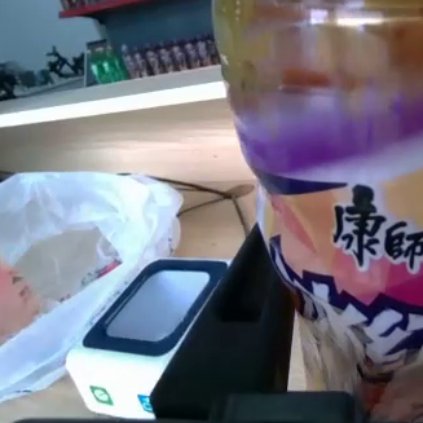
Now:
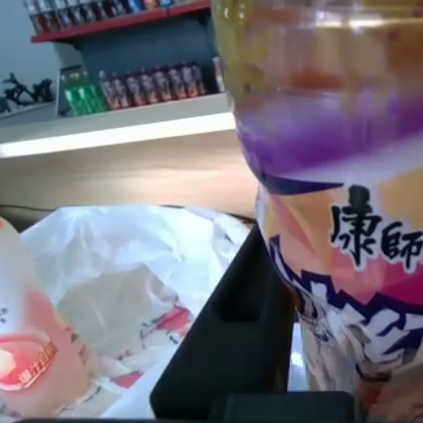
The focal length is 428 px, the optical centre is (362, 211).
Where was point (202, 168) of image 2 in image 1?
[164, 140]
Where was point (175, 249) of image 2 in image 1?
[120, 210]
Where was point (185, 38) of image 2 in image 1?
[200, 13]
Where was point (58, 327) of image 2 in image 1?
[1, 270]
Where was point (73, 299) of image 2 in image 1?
[35, 252]
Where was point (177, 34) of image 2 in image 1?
[192, 8]
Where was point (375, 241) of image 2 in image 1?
moved
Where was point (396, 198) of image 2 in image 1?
moved
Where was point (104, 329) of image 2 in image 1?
[55, 276]
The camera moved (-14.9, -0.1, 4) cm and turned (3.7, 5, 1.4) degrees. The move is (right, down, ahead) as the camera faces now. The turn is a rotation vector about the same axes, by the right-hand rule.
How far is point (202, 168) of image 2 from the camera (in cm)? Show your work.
Same point in image 1: (164, 140)
Lens distortion: small
With the camera's turn undone = (164, 140) rotated by (-3.7, -5, -1.4) degrees = (117, 171)
Parallax in x = 117 - 202 = -85 px
Pixels from centre = 117 - 362 = -245 px
Depth = (focal length · move right - pixels from centre · move ahead) / parallax = (428 · (-14.9) - (-245) · 4) / (-85) = (-6377.2 - (-980)) / (-85) = -5397.2 / (-85) = 63.5 cm
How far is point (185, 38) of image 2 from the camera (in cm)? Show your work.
Same point in image 1: (200, 13)
Lens distortion: small
With the camera's turn undone = (200, 13) rotated by (-3.7, -5, -1.4) degrees = (156, 43)
Parallax in x = 156 - 185 = -29 px
Pixels from centre = 156 - 362 = -206 px
Depth = (focal length · move right - pixels from centre · move ahead) / parallax = (428 · (-14.9) - (-206) · 4) / (-29) = (-6377.2 - (-824)) / (-29) = -5553.2 / (-29) = 191.5 cm
